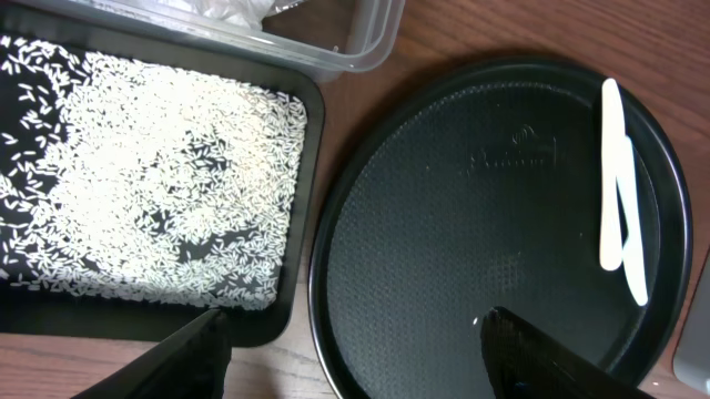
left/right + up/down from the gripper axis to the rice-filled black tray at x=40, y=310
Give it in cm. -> 21.2 centimetres to the left, 9.9 centimetres down
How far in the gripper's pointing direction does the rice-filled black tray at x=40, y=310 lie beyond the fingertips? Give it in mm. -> 110 millimetres
